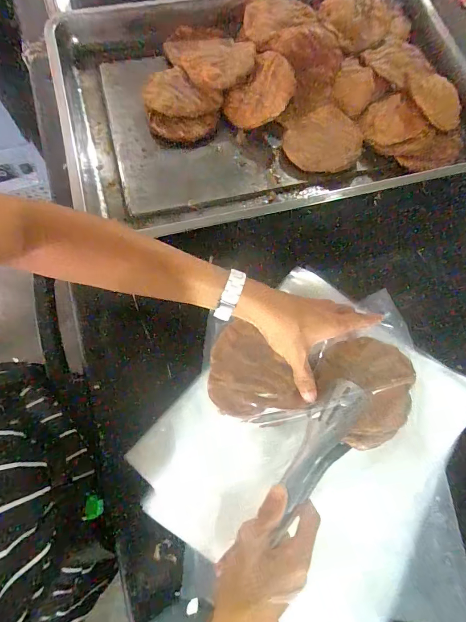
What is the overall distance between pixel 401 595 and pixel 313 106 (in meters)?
0.597

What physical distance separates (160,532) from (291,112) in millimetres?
559

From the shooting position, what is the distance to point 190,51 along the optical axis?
536mm

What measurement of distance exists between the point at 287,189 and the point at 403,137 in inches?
7.23

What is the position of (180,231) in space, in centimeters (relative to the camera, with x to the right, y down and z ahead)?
(-6.3, -9.5, 42.7)

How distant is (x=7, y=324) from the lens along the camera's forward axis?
4.302 ft

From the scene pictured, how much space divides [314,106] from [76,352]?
463 mm

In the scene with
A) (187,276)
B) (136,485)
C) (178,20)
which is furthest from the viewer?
(178,20)

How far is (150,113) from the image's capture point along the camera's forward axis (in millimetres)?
506

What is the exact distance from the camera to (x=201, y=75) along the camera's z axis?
51.5 cm

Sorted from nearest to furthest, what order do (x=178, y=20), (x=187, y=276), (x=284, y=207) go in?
(x=187, y=276), (x=284, y=207), (x=178, y=20)

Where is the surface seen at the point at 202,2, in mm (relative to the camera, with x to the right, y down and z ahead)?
(-47, -479, 554)

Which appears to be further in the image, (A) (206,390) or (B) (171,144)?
(B) (171,144)

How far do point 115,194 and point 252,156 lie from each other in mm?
200

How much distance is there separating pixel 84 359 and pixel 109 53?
0.483m

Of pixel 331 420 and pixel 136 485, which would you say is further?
pixel 136 485

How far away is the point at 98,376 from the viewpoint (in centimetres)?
41.5

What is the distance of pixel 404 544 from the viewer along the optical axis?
36.7 cm

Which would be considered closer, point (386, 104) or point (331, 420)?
point (331, 420)

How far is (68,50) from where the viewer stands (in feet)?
1.766

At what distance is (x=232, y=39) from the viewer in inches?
21.52

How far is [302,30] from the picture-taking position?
514 mm

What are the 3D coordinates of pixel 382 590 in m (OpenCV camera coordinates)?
(0.149, 0.277, 0.352)
